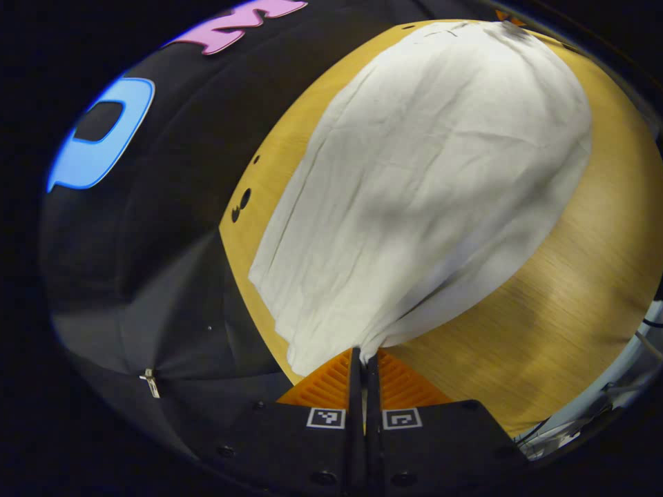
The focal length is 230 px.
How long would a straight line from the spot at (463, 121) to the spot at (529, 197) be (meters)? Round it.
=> 0.10 meters.
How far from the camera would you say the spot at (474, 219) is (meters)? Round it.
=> 0.12 meters.
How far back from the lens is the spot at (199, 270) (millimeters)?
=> 573 millimeters.
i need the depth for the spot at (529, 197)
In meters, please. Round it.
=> 0.09 meters.
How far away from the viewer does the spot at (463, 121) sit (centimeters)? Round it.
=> 14 centimeters.
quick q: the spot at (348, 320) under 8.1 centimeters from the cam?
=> Nope.
